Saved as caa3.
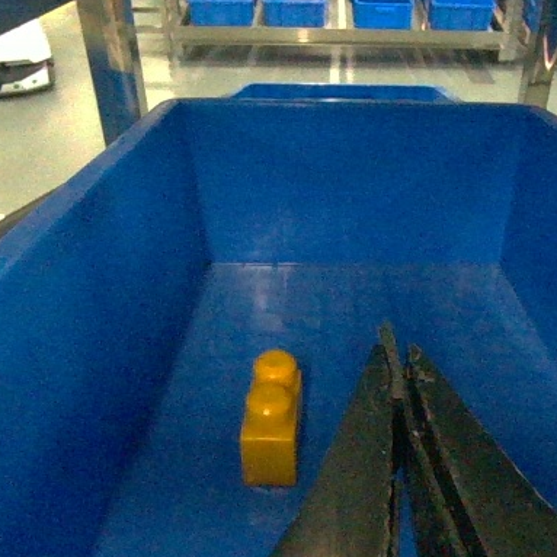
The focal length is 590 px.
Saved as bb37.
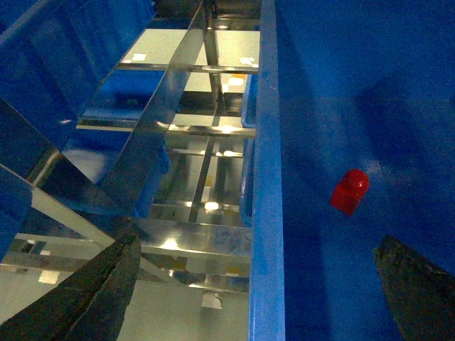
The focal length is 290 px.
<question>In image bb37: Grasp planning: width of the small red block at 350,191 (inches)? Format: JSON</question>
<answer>{"answer_in": 1.2}</answer>
